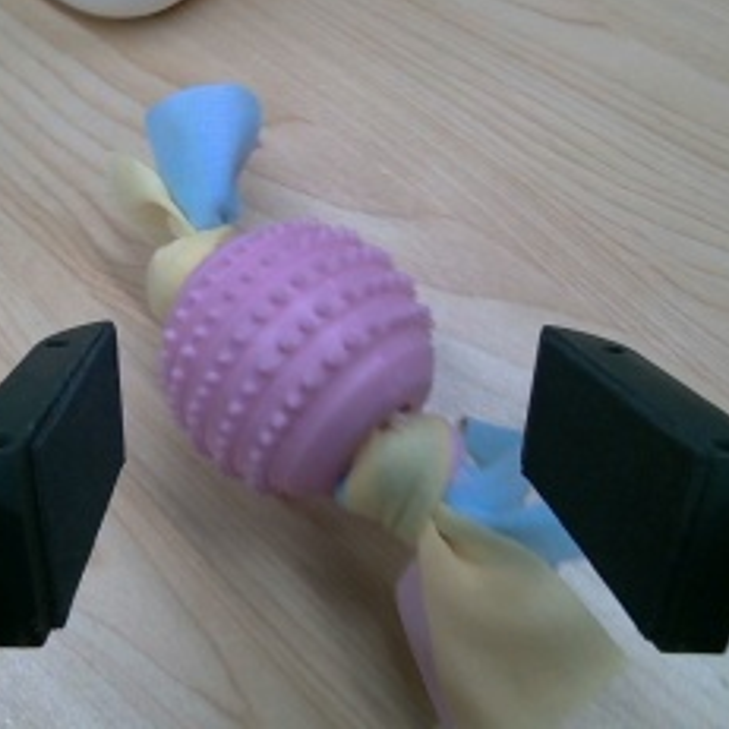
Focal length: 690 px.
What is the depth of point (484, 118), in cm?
21.0
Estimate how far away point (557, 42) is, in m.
0.223
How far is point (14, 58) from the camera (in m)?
0.221
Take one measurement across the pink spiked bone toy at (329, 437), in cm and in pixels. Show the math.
Actual size ≈ 4.2 cm
Endpoints: (267, 491), (431, 352)
Apparent size = √((431 − 267)² + (491 − 352)²) = 215 px
